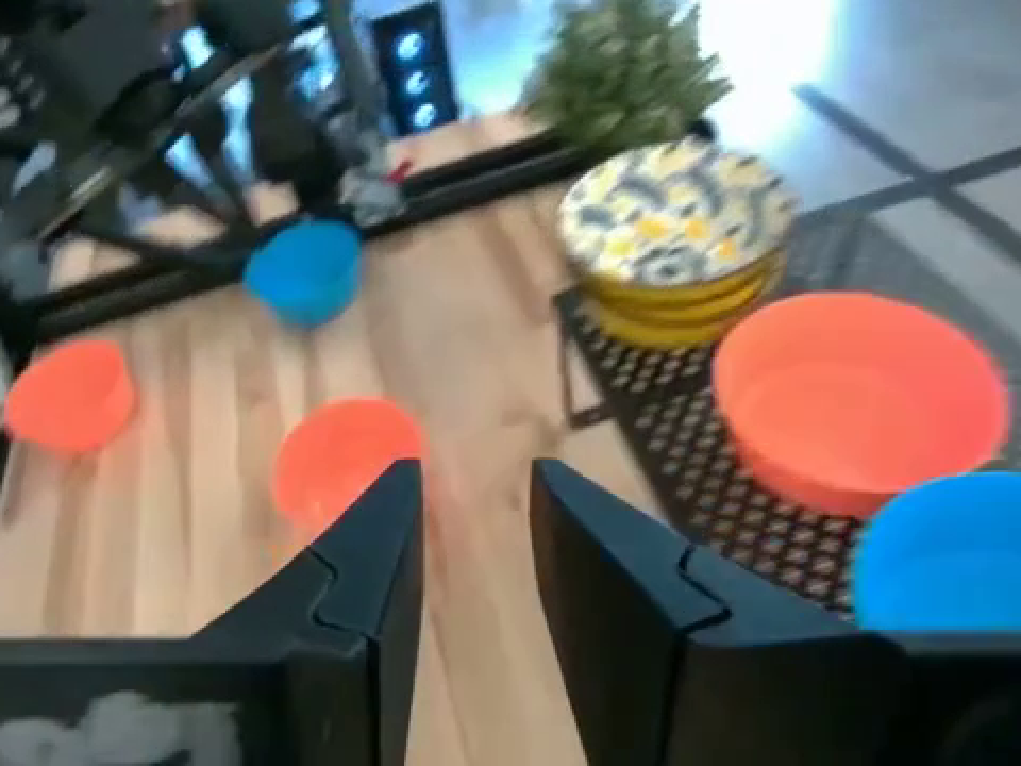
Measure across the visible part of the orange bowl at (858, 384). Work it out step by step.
True span ≈ 12.1 cm
Edge pixels: (737, 447), (973, 341)
Apparent span = √((973 − 737)² + (447 − 341)²) = 259 px
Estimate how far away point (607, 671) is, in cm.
7.6
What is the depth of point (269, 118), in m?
0.648
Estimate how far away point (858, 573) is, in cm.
25.5
